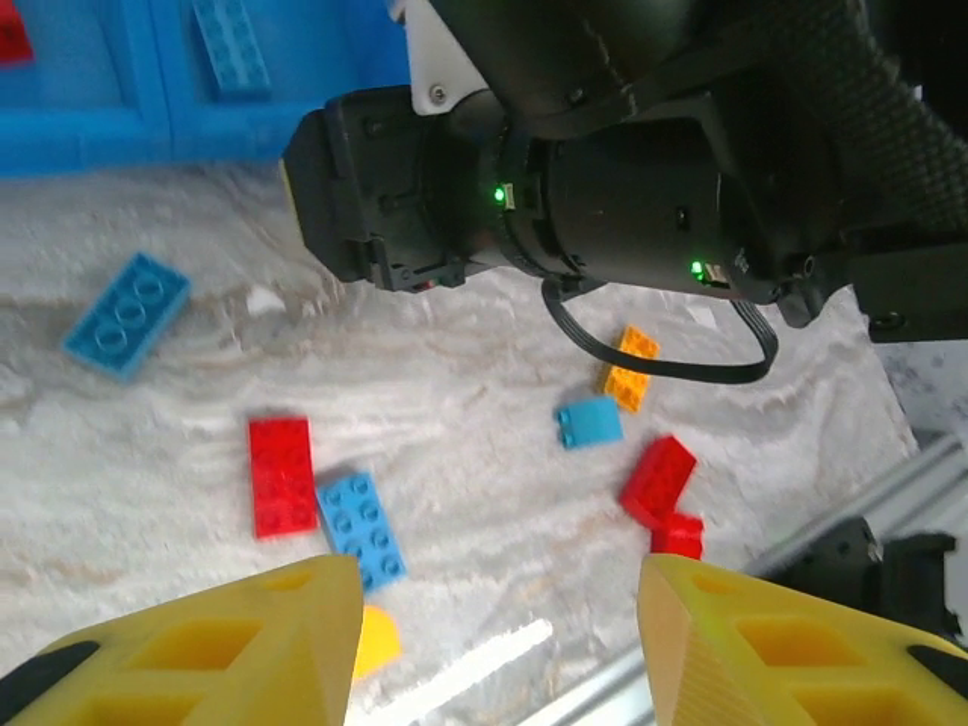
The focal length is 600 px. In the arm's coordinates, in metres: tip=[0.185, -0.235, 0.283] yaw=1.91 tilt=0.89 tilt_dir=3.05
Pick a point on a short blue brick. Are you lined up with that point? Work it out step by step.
Short blue brick: pixel (239, 74)
Where the gripper would land if it went straight down: (273, 576)
Gap right in the picture: about -0.059 m
Gap up in the picture: about 0.293 m
Picture right, in the arm's axes = (cos(yaw), sin(yaw)) = (cos(1.91), sin(1.91)) = (-0.333, 0.943)
Picture up, in the arm's axes = (-sin(yaw), cos(yaw)) = (-0.943, -0.333)
Move = gap right * picture right + gap up * picture up = -0.059 * (-0.333, 0.943) + 0.293 * (-0.943, -0.333) = (-0.257, -0.153) m
Target = tip + move = (0.185, -0.235) + (-0.257, -0.153) = (-0.072, -0.388) m
Length of the move = sqrt((-0.257)^2 + (-0.153)^2) = 0.299 m
Lined up (within 0.02 m)? 0.299 >= 0.02, so no
